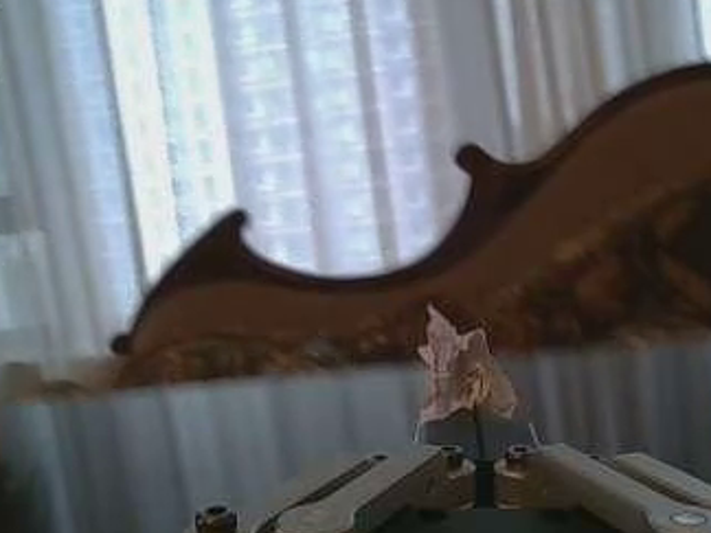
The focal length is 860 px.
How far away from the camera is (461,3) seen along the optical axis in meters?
2.390

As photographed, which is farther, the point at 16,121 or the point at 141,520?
the point at 16,121

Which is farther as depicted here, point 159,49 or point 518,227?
point 159,49

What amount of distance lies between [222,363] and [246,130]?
1.009m

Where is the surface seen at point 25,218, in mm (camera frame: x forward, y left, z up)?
(2768, 1023, 153)

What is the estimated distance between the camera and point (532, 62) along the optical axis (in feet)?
7.800

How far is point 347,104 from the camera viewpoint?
8.185 feet

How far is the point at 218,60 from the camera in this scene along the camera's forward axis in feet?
8.386

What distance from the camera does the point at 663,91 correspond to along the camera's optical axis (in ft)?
5.680

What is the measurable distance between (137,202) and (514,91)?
3.879 feet

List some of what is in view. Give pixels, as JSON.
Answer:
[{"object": "scrap", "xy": [461, 373]}]

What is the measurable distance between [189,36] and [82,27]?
341 millimetres

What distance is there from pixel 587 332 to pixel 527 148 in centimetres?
96.3

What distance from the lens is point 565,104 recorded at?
7.761ft

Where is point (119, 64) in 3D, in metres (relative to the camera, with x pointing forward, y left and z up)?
(2.623, 0.702, 0.608)

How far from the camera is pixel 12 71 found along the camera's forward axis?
2.708 m

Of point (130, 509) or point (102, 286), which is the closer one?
point (130, 509)

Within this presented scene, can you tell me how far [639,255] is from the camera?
60.80 inches
